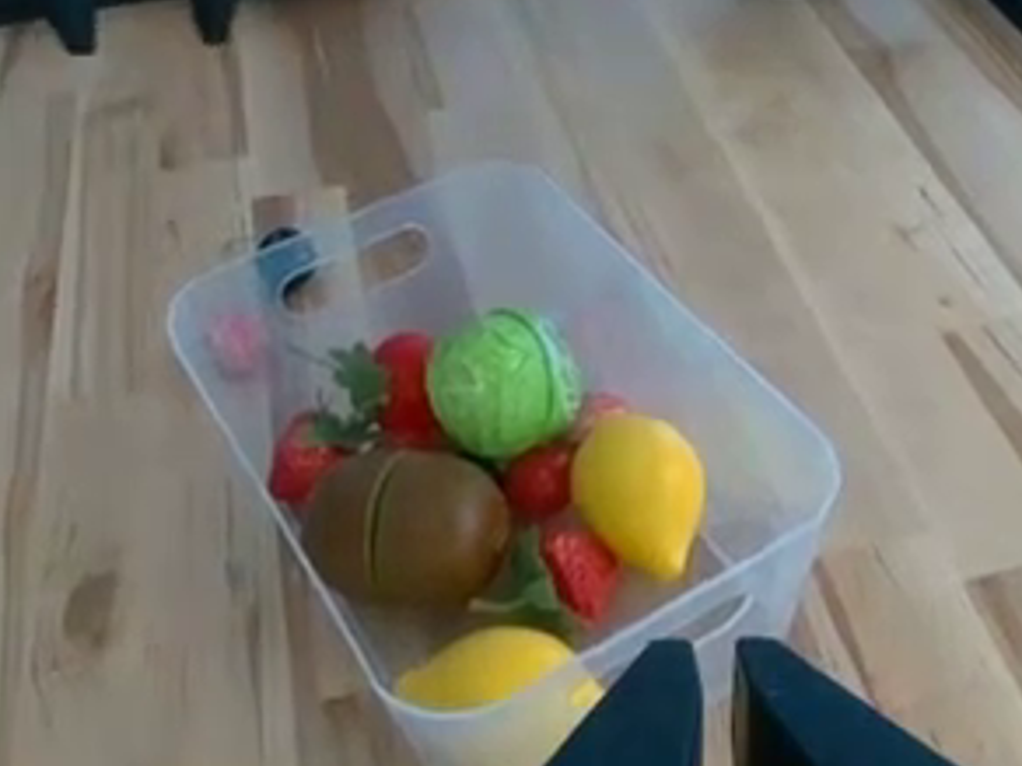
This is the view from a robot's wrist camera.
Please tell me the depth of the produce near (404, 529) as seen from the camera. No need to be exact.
35cm
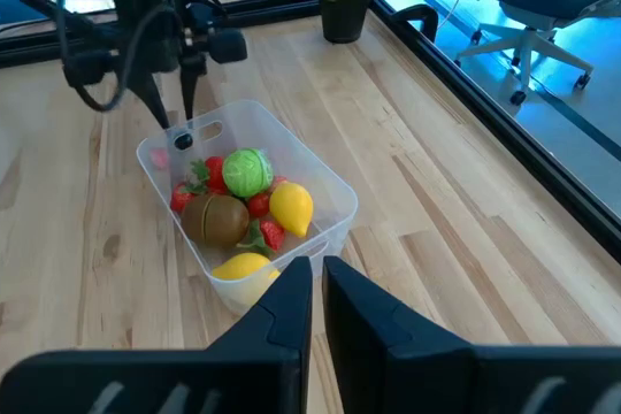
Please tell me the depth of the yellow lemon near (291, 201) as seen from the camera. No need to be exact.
33cm
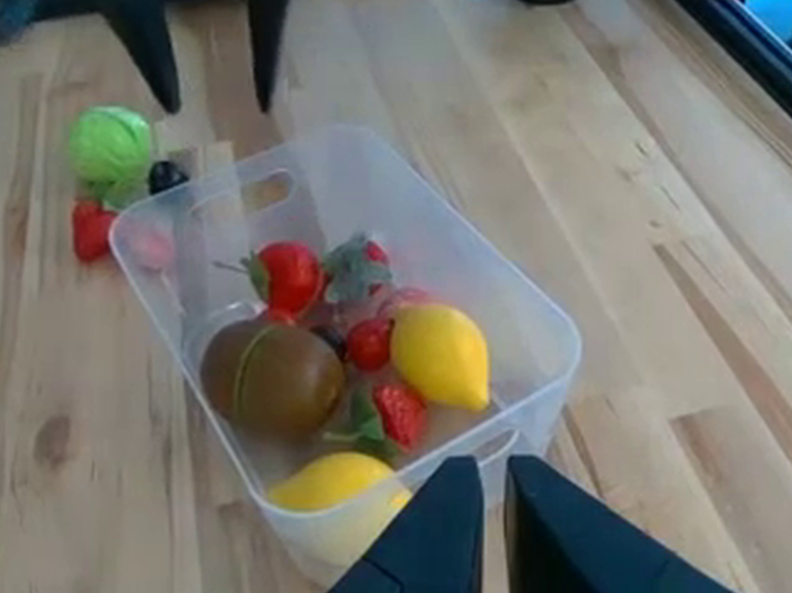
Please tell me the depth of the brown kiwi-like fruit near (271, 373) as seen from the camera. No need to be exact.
35cm
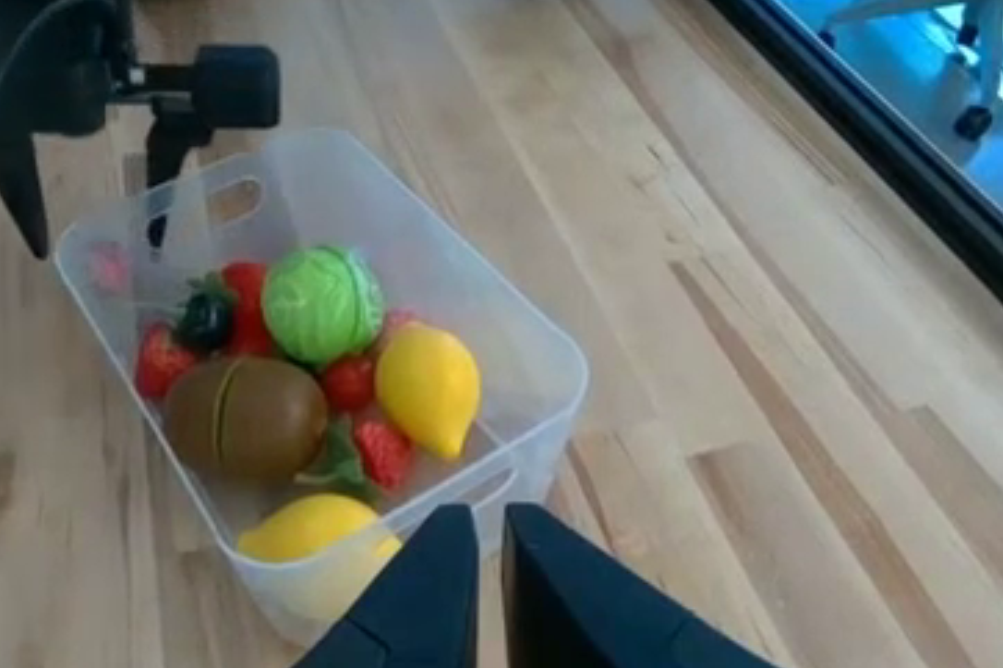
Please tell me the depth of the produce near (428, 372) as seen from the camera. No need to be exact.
33cm
